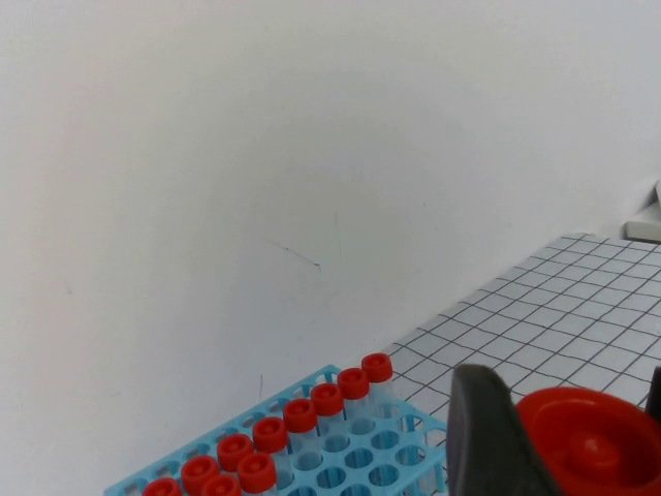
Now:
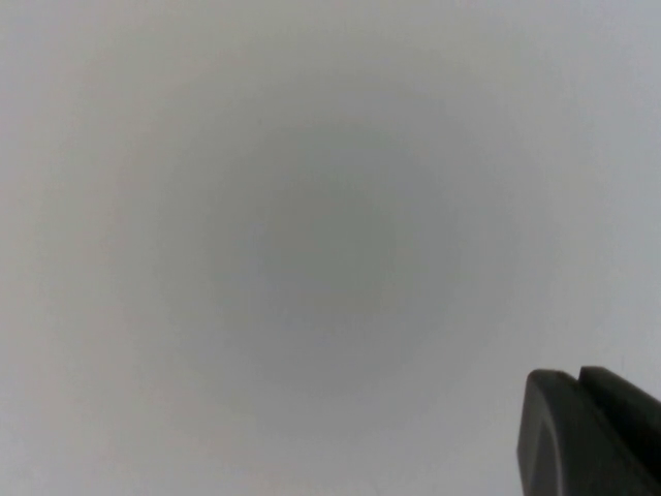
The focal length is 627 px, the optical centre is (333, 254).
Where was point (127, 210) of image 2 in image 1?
out of view
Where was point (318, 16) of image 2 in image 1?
out of view
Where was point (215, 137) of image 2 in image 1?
out of view
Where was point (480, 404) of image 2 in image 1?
[193, 217]
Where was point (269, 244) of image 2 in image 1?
out of view
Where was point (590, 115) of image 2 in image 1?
out of view
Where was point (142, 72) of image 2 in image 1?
out of view
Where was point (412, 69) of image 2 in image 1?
out of view
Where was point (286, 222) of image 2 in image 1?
out of view
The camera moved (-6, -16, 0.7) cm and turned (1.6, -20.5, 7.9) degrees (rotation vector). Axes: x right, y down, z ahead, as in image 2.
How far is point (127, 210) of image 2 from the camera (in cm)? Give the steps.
In image 1: out of view, so can't triangulate
Depth by eye: about 52.9 cm
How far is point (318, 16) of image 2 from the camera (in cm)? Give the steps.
In image 1: out of view, so can't triangulate
Depth by eye: about 52.2 cm
